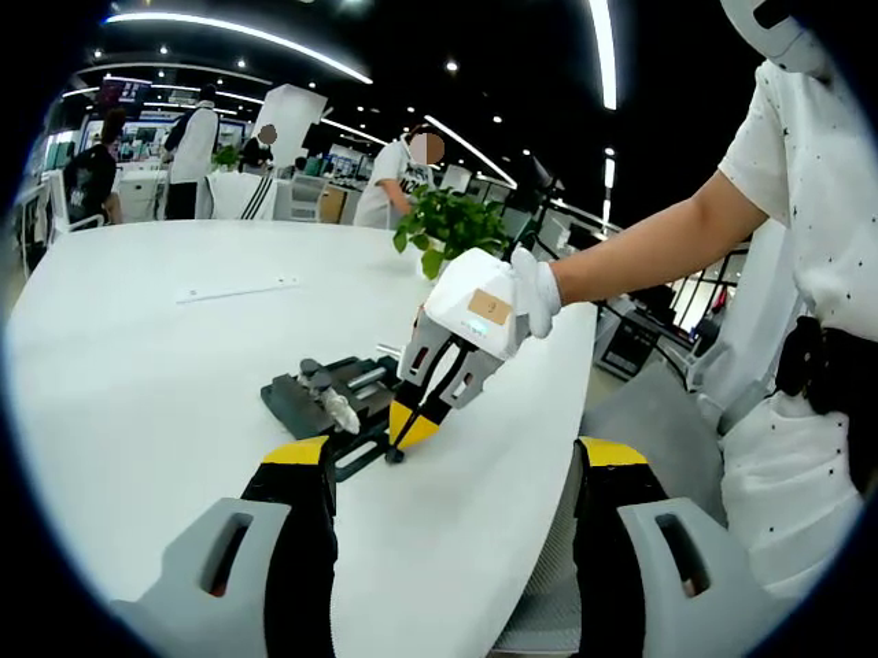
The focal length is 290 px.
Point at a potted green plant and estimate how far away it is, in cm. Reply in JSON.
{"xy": [446, 225], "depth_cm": 78.4}
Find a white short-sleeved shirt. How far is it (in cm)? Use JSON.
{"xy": [394, 163], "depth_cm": 148.6}
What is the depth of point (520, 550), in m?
0.20
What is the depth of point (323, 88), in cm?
381.9
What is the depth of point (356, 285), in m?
0.65
